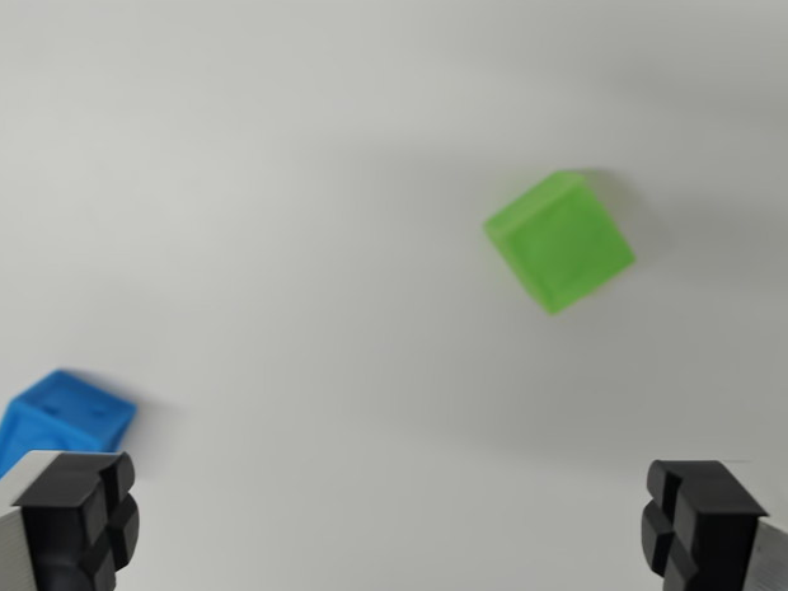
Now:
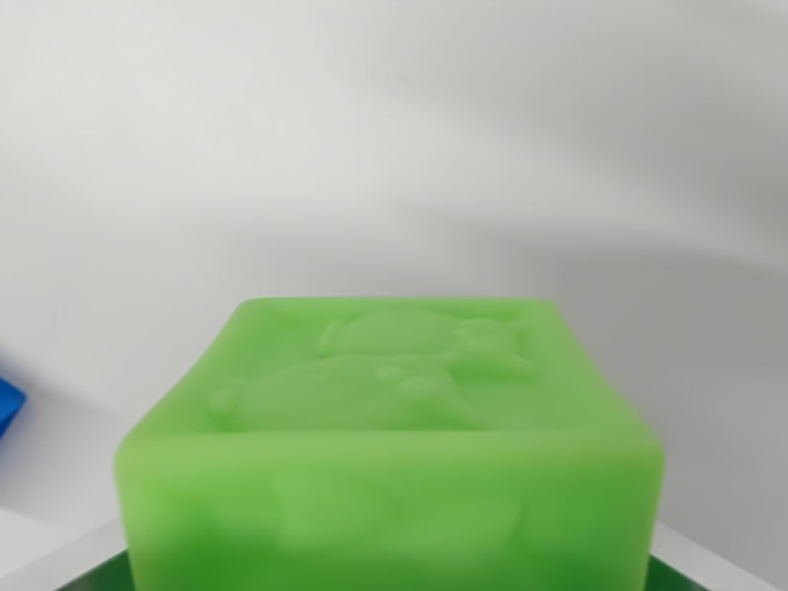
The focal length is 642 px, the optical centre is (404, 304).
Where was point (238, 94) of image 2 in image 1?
[233, 227]
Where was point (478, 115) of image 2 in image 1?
[357, 217]
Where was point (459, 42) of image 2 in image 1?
[340, 184]
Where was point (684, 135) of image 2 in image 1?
[464, 211]
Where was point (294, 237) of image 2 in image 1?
[273, 295]
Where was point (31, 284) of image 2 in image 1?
[136, 343]
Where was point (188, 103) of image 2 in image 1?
[208, 236]
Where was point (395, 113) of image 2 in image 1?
[315, 224]
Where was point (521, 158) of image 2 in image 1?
[384, 235]
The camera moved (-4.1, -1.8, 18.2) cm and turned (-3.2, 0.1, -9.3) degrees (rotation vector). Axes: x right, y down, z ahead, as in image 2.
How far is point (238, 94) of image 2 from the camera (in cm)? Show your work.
Same point in image 1: (233, 227)
Lens distortion: small
Corrected for the turn = (233, 227) rotated by (3.2, -0.1, 9.3) degrees = (248, 163)
Parallax in y = 163 - 94 = 69 px
Pixels from centre = 163 - 304 = -141 px
Depth = (focal length · move down - pixels from centre · move ahead) / parallax = (642 · (-1.8) - (-141) · 18.2) / 69 = (-1155.6 - (-2566.2)) / 69 = 1410.6 / 69 = 20.4 cm
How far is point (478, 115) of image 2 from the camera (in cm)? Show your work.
Same point in image 1: (357, 217)
Lens distortion: small
Corrected for the turn = (357, 217) rotated by (3.2, -0.1, 9.3) degrees = (373, 174)
Parallax in x = 373 - 478 = -105 px
Pixels from centre = 373 - 404 = -31 px
Depth = (focal length · move right - pixels from centre · move ahead) / parallax = (642 · (-4.1) - (-31) · 18.2) / (-105) = (-2632.2 - (-564.2)) / (-105) = -2068 / (-105) = 19.7 cm
